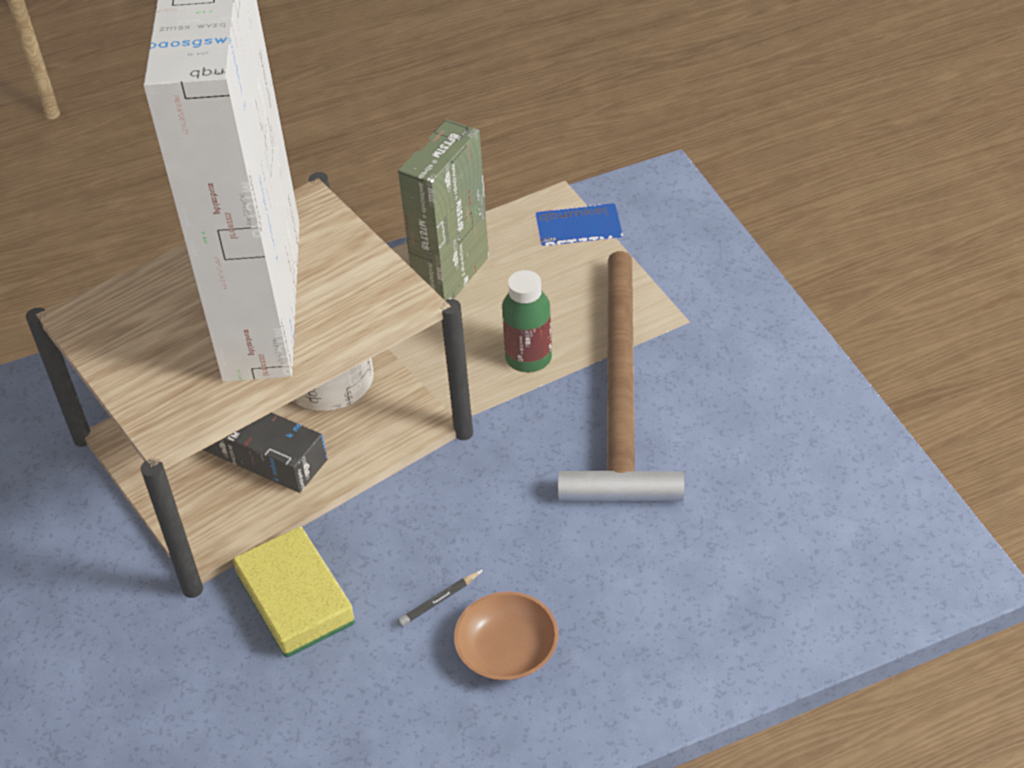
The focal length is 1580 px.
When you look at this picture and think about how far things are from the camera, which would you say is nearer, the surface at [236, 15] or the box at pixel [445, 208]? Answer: the surface at [236, 15]
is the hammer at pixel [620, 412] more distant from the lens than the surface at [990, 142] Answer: no
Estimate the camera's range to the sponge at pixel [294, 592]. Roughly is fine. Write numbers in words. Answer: four feet
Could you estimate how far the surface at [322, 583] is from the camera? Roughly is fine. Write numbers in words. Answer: four feet
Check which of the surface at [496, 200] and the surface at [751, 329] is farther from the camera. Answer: the surface at [496, 200]
